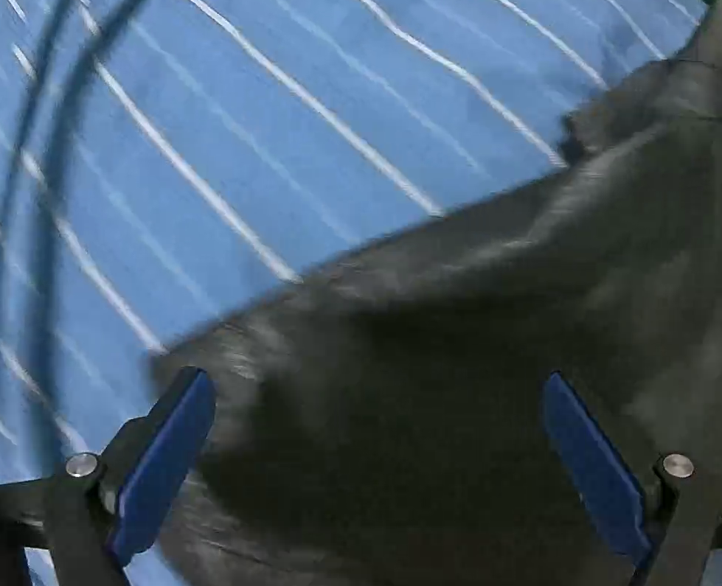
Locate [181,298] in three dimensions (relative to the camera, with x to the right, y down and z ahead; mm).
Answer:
(-74, 4, 177)

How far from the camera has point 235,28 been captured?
0.660 feet

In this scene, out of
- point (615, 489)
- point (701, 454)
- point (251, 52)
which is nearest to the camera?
point (615, 489)

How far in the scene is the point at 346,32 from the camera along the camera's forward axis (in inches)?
8.01

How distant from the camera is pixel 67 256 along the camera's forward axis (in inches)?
7.01

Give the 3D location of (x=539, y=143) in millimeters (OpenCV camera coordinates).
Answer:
(84, -69, 194)

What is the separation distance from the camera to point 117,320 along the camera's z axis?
0.577ft

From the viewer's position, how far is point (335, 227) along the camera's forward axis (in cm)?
18.2

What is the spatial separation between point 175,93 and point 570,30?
22.1cm

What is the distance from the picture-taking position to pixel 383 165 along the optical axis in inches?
7.41

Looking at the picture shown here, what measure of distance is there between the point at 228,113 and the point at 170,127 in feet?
0.097

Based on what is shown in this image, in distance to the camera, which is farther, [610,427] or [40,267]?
[40,267]

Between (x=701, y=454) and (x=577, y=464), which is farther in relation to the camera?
(x=701, y=454)

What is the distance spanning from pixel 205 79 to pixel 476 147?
0.136m

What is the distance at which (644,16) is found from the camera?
21.4 centimetres

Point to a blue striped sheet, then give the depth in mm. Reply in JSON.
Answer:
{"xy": [240, 53], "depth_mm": 200}

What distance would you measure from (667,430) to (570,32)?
0.714ft

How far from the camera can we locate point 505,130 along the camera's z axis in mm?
195
